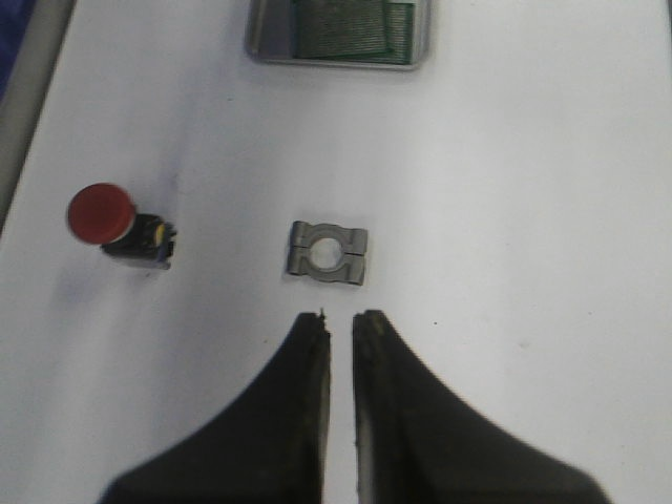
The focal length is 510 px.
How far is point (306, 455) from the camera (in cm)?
6.5
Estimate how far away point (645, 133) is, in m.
0.364
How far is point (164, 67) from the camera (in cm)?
42.1
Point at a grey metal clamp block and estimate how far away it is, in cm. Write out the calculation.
Position in the image: (349, 270)
Opposite edges: (290, 248), (364, 257)
Size in pixels = √((364 - 290)² + (257 - 248)²) = 75 px
Physical size ≈ 5.1 cm
Depth = focal length · physical size / size in pixels = 510 · 5.1 / 75 = 34.7 cm
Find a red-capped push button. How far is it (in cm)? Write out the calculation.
Position in the image: (101, 210)
Opposite edges: (87, 187), (114, 240)
Size in pixels = √((114 - 87)² + (240 - 187)²) = 59 px
Physical size ≈ 3.6 cm
Depth = focal length · physical size / size in pixels = 510 · 3.6 / 59 = 31.1 cm
